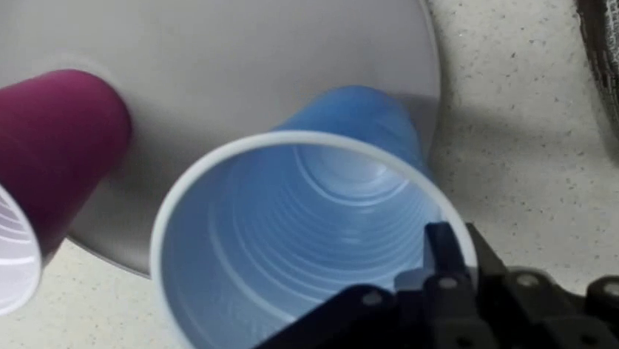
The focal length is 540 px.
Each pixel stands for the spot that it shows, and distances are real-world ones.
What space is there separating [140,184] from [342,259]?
0.174 metres

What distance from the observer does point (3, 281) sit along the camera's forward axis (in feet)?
0.850

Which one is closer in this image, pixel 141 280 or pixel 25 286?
pixel 25 286

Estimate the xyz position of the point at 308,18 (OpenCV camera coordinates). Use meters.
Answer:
(0.000, -0.080, 0.284)

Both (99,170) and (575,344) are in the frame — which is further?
(99,170)

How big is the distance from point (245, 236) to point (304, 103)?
12.5 centimetres

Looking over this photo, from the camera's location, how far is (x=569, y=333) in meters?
0.092

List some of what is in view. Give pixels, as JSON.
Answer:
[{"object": "blue cup", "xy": [351, 237]}]

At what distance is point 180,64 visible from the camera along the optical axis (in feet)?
1.004

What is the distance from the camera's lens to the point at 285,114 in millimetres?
312

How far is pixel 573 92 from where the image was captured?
28.7cm

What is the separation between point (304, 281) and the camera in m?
0.207

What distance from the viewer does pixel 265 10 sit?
11.25 inches

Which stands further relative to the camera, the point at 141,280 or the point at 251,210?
the point at 141,280

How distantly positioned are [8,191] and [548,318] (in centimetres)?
19.4

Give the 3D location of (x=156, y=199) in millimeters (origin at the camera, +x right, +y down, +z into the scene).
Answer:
(-96, 16, 349)

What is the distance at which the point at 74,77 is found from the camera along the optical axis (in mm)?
304

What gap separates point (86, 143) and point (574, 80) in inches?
10.00
